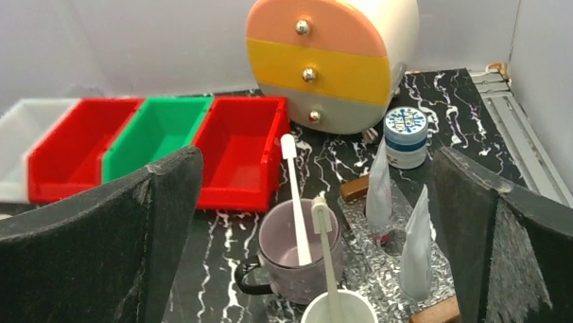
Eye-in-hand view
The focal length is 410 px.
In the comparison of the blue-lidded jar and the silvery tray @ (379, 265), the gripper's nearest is the silvery tray.
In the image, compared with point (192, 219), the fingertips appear higher.
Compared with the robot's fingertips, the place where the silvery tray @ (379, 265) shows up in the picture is lower.
